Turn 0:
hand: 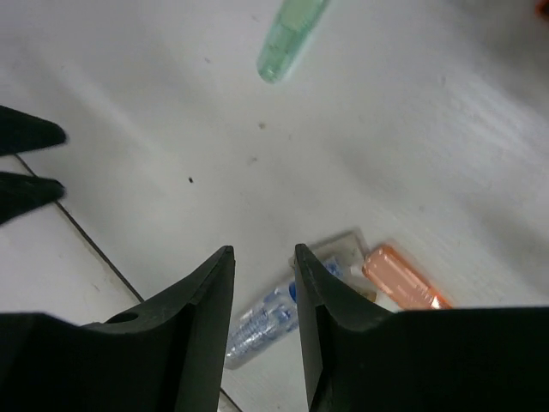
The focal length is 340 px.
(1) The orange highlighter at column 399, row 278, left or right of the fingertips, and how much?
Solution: 8.8 cm right
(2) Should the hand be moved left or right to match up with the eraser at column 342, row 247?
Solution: Right
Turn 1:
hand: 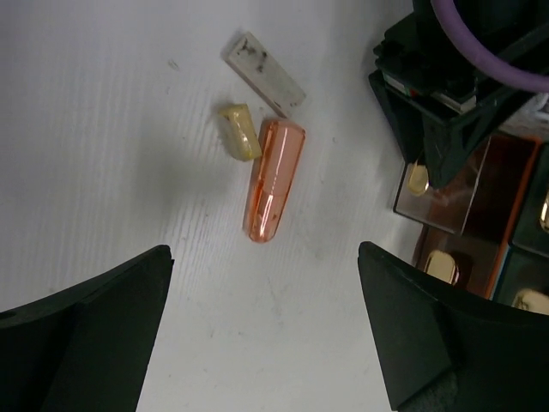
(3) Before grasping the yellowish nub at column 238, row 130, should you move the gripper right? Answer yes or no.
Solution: No
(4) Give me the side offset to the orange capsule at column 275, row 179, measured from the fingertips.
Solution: 0.5 cm right
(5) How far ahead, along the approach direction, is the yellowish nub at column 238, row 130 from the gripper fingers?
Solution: 8.2 cm
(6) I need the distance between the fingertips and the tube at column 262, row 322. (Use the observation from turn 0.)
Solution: 14.9 cm
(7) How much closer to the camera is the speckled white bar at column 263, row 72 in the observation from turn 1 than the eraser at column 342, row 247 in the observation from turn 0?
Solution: 3.2 cm
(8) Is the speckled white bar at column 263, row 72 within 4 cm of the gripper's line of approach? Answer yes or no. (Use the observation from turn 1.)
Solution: Yes
